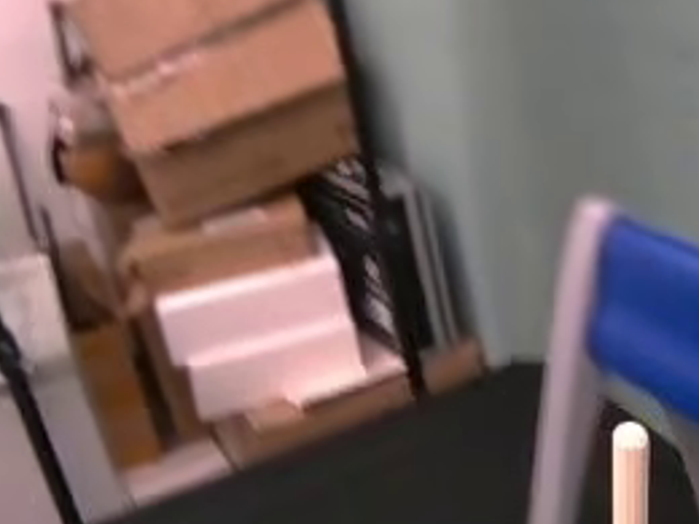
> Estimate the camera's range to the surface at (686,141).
3.6ft
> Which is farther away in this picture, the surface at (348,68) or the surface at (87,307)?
The surface at (87,307)
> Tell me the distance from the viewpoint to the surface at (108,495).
4.7ft
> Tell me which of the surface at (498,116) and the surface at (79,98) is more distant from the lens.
The surface at (79,98)
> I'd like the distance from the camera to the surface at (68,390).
4.5ft
